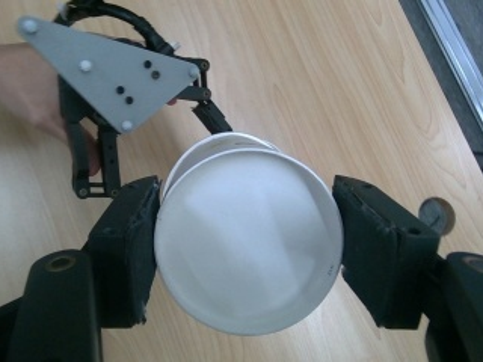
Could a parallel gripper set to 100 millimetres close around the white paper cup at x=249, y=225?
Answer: yes
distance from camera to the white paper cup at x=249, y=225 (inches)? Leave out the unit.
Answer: 3.5
